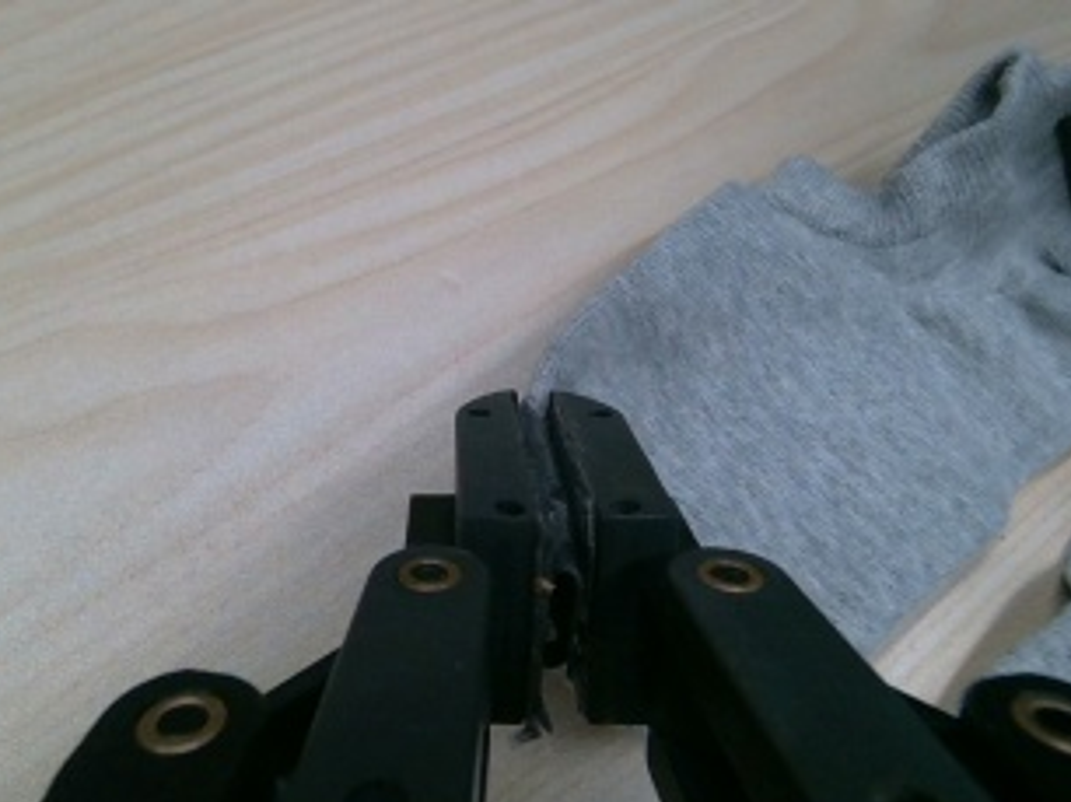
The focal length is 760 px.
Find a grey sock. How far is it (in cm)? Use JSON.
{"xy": [859, 348], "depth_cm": 14.8}
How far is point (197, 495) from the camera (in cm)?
12.3
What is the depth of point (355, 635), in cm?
6.4
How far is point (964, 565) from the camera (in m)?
0.125
